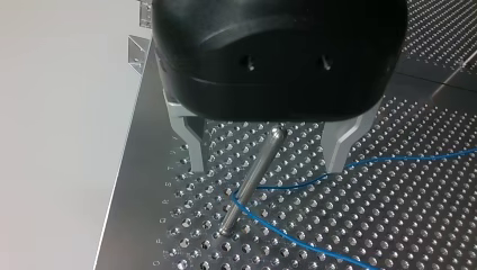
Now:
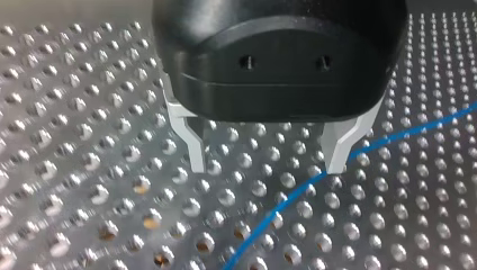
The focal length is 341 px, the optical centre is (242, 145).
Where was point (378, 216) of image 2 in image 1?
[387, 196]
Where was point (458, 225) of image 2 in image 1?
[428, 218]
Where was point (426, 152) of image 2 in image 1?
[429, 184]
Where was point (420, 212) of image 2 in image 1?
[410, 204]
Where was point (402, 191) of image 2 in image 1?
[404, 193]
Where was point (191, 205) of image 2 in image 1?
[306, 158]
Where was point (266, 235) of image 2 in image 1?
[332, 180]
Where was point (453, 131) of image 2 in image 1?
[453, 182]
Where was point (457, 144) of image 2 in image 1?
[451, 189]
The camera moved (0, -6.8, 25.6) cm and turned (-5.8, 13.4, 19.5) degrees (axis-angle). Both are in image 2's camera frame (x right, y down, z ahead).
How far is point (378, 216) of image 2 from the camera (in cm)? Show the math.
Same point in image 1: (387, 196)
Lens distortion: small
Without the rotation = (387, 196) rotated by (5.8, -13.4, -19.5) degrees = (303, 125)
Disparity in y = 125 - 216 = -91 px
Pixels from centre = 125 - 145 = -20 px
Depth = (focal length * move down - pixels from centre * move ahead) / disparity = (341 * (-6.8) - (-20) * 25.6) / (-91) = (-2318.8 - (-512)) / (-91) = -1806.8 / (-91) = 19.9 cm
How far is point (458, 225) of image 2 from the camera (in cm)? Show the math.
Same point in image 1: (428, 218)
Lens distortion: small
Without the rotation = (428, 218) rotated by (5.8, -13.4, -19.5) degrees = (341, 131)
Disparity in x = 341 - 458 = -117 px
Pixels from centre = 341 - 242 = 99 px
Depth = (focal length * move right - pixels from centre * move ahead) / disparity = (341 * 0 - 99 * 25.6) / (-117) = (0 - 2534.4) / (-117) = -2534.4 / (-117) = 21.7 cm
